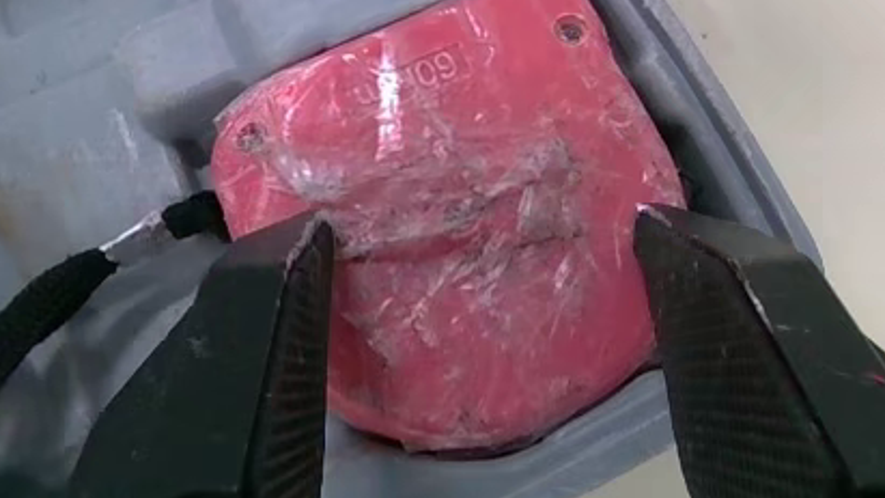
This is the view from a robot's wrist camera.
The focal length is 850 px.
**Question:** From where this photo was taken, how far away is the red tape measure? A rough figure will do.
**Answer:** About 4 in.

**Question:** How far should the jaws open to grab the red tape measure? A rough figure will do.
**Answer:** Looks like 2 in.

